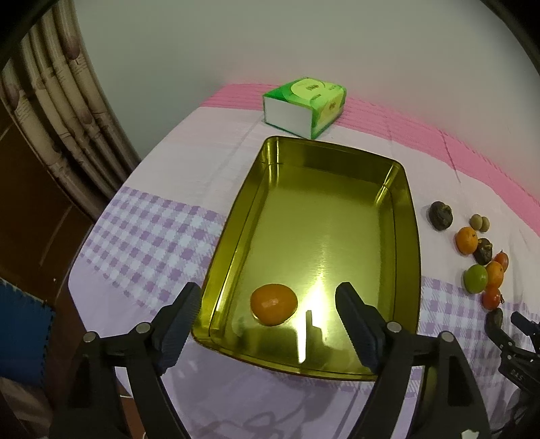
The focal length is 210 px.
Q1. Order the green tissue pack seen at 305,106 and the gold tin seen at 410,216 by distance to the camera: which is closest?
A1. the gold tin

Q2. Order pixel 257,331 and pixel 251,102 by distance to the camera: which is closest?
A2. pixel 257,331

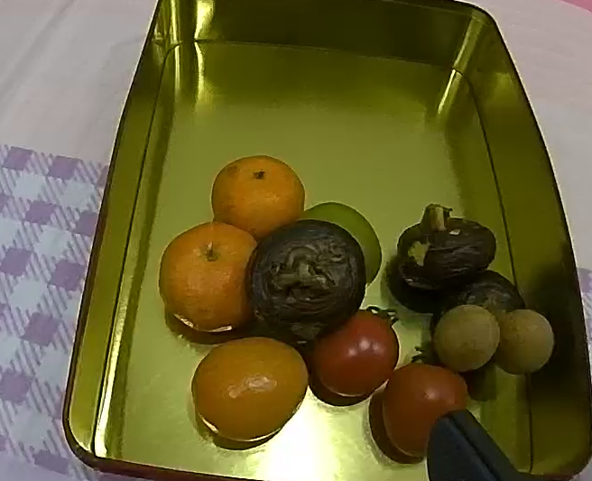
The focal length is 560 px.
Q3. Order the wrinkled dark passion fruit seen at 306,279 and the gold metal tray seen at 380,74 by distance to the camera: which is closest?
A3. the wrinkled dark passion fruit

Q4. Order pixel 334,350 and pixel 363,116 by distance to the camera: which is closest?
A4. pixel 334,350

